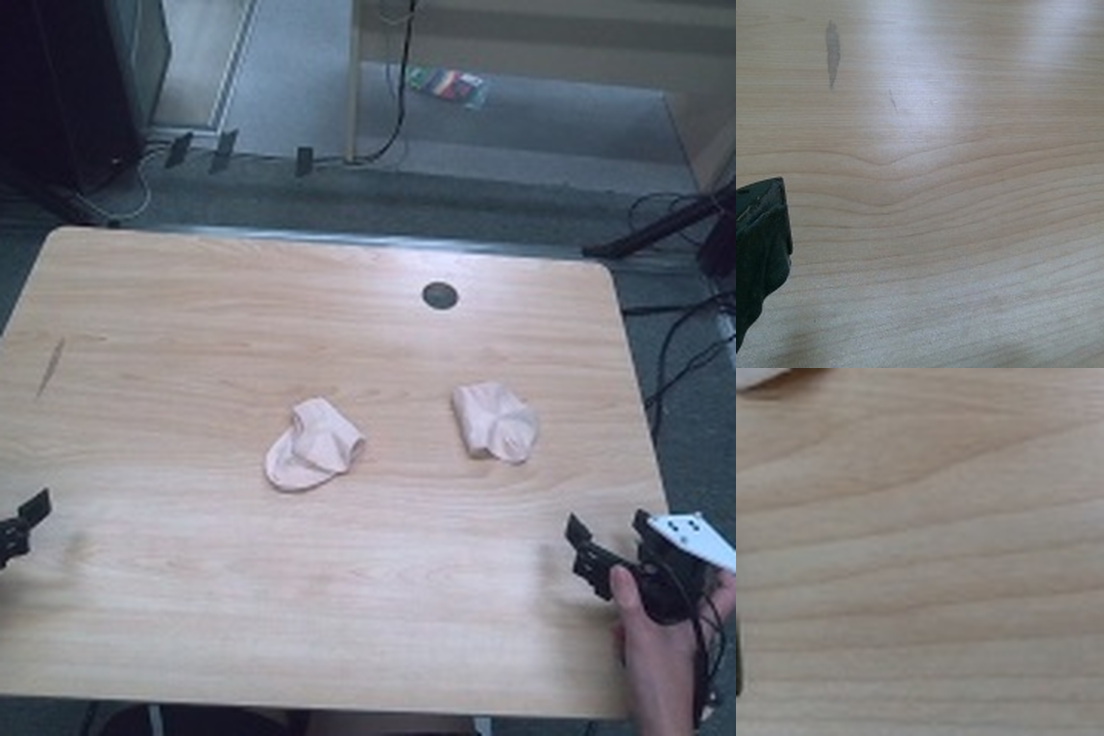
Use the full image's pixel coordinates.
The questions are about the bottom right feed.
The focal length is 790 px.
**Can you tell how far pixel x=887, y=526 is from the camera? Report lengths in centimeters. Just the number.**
15.9

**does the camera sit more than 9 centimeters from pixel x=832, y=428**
yes

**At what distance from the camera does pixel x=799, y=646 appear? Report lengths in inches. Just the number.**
5.7

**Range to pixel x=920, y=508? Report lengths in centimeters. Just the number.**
16.1

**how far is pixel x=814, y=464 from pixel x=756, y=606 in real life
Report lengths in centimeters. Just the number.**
3.7

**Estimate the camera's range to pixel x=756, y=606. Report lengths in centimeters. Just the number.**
15.3

